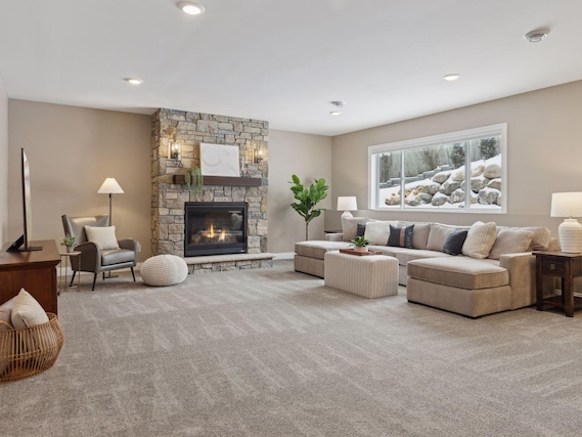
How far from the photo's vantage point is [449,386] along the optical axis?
2.50 meters

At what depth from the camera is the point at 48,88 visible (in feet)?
17.7

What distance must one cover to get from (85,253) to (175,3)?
3.55 metres

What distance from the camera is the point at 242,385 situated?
250 cm

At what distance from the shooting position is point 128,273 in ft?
21.3

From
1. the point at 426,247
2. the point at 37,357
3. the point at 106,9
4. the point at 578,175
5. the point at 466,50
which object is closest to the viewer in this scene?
the point at 37,357

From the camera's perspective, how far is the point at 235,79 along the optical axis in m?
4.90

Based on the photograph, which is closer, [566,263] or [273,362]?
[273,362]

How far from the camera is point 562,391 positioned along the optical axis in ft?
8.02

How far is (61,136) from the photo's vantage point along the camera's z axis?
247 inches

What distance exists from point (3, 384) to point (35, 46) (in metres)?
3.09

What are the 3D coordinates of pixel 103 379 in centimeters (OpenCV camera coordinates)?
(-117, 101, 258)

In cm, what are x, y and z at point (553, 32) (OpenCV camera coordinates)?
(220, -156, 345)

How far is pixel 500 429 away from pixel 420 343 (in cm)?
126

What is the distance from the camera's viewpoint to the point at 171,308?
4.35 m

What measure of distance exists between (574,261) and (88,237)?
582cm

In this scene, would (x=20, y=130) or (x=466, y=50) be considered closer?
(x=466, y=50)

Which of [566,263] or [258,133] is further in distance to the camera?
[258,133]

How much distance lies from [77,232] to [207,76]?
2.89 metres

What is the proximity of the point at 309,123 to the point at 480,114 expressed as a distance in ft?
9.51

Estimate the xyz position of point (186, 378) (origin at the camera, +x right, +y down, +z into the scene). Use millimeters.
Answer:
(-658, 1006, 2599)

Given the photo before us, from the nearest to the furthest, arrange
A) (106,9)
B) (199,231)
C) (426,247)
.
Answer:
(106,9)
(426,247)
(199,231)

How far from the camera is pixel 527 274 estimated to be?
4.41m
